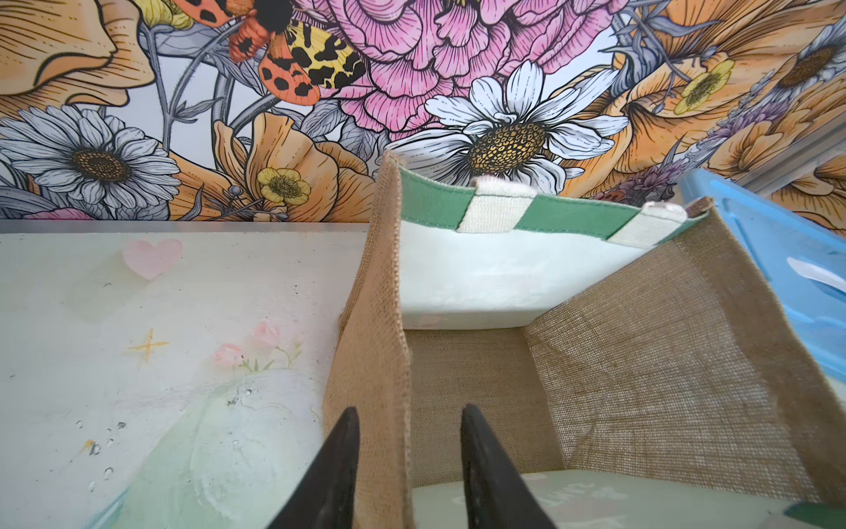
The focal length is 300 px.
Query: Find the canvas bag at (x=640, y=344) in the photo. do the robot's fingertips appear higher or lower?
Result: lower
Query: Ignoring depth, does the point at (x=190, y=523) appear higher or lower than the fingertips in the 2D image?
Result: lower
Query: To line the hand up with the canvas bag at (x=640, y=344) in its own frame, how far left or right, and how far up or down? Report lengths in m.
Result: right: 0.197 m, then down: 0.092 m
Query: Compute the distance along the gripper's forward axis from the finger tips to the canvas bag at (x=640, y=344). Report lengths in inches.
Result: 5.3 in
